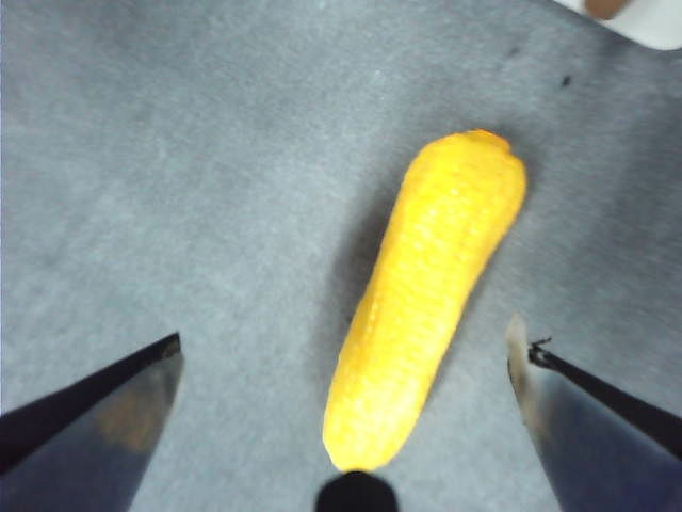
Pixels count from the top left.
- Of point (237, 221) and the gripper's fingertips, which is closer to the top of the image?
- point (237, 221)
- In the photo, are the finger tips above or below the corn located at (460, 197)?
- below
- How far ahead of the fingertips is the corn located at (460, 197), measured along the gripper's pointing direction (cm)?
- approx. 4.2 centimetres
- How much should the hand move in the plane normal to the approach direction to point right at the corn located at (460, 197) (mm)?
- right by 38 millimetres, up by 32 millimetres
